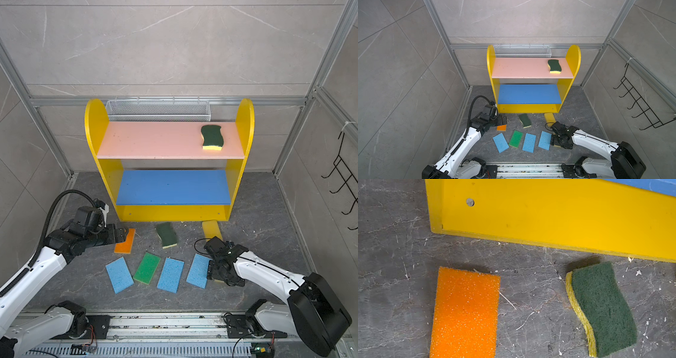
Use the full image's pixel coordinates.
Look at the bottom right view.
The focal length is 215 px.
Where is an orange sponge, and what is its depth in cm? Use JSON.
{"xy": [464, 326], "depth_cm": 23.0}
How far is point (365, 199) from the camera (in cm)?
23.9
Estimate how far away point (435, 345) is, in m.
0.220
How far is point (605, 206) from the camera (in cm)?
31.7
